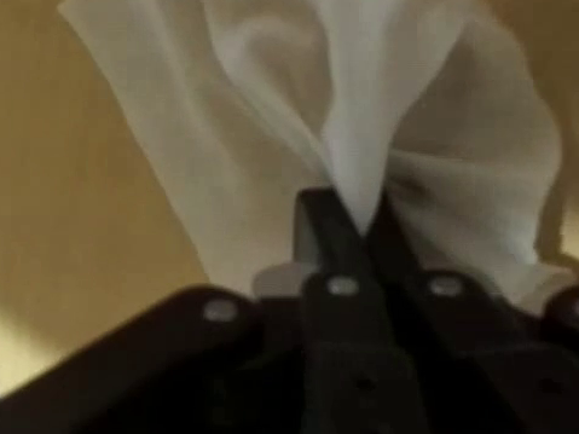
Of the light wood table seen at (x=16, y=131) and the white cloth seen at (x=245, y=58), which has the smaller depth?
the white cloth

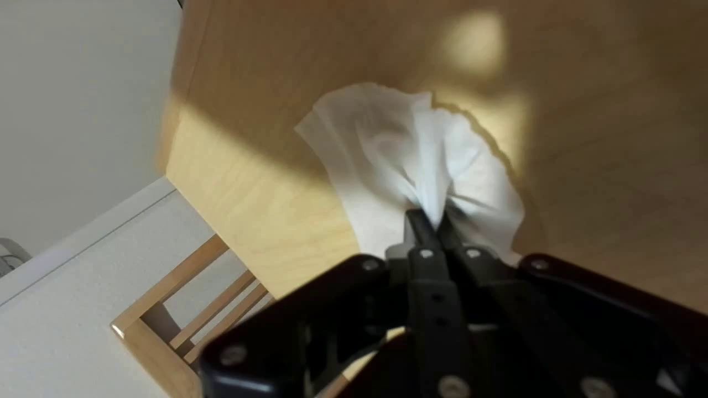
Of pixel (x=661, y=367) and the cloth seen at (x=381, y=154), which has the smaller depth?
pixel (x=661, y=367)

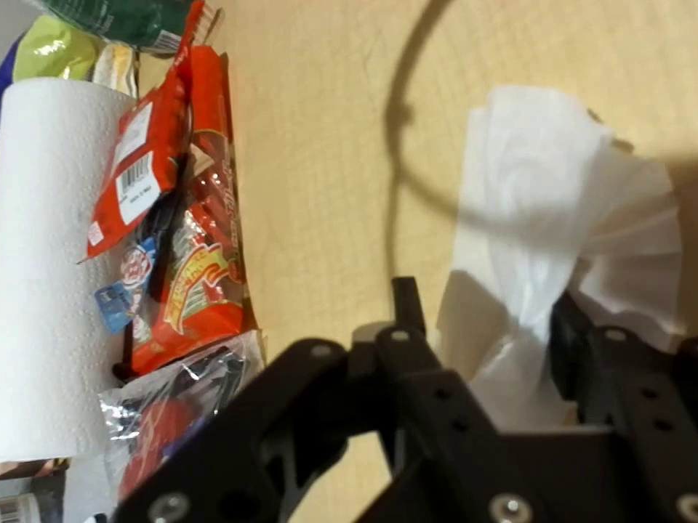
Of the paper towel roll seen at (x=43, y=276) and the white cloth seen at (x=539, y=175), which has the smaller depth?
the white cloth

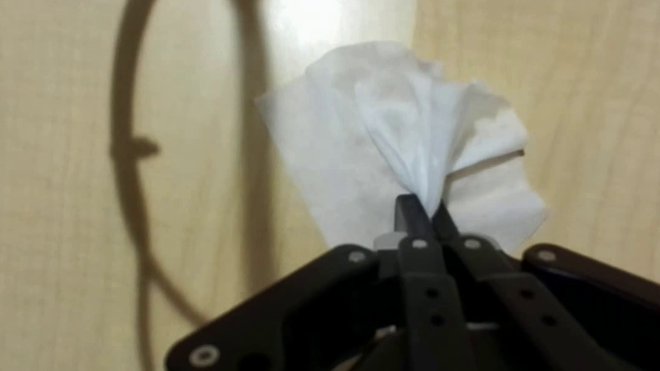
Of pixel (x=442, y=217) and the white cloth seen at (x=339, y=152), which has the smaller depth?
pixel (x=442, y=217)

